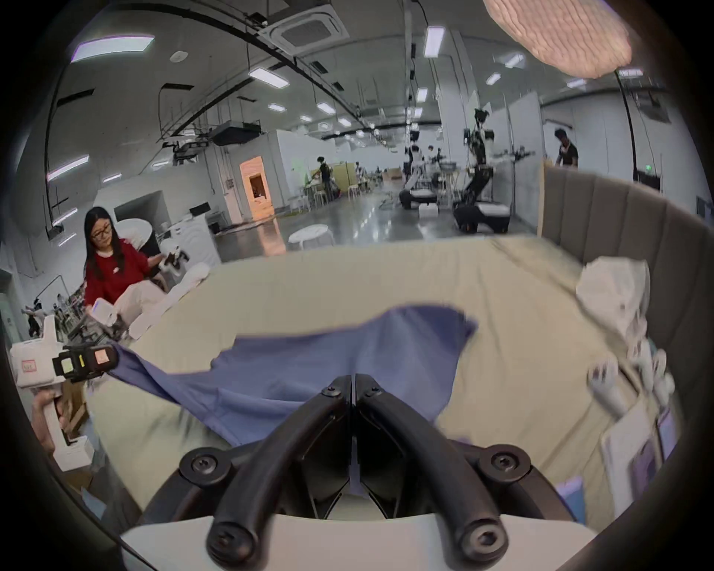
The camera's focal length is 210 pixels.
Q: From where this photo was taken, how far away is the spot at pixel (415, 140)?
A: About 319.2 centimetres from the camera.
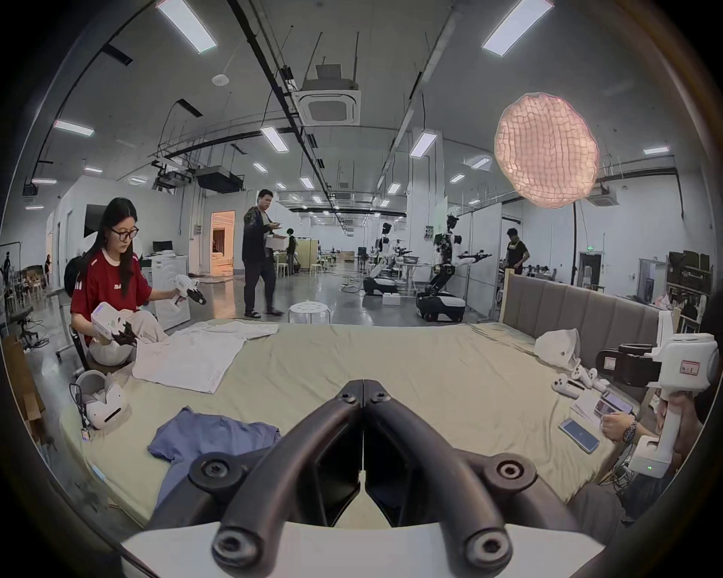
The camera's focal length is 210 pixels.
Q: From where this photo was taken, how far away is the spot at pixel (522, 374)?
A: About 65.7 centimetres from the camera.
